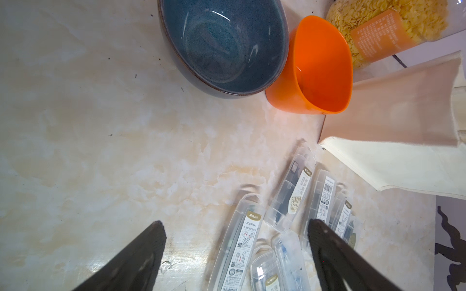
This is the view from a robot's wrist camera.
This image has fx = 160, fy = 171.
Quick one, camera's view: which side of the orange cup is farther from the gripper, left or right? right
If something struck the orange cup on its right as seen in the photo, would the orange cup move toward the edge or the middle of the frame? the middle
